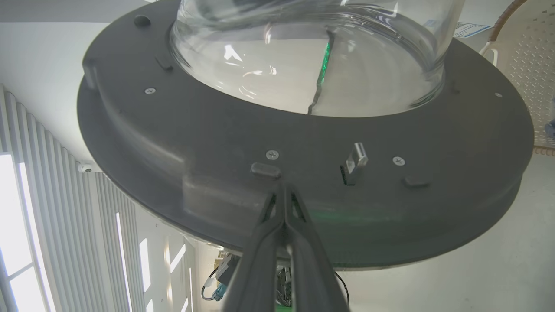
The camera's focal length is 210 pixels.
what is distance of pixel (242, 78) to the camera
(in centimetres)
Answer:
15.8 cm
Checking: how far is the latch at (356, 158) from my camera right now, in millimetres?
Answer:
123 mm
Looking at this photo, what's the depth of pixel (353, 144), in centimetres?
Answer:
13.2 cm
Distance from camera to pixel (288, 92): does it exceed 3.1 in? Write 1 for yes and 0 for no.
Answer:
1
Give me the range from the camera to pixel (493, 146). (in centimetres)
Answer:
14.6 cm
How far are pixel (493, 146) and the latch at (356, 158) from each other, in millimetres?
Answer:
111 mm
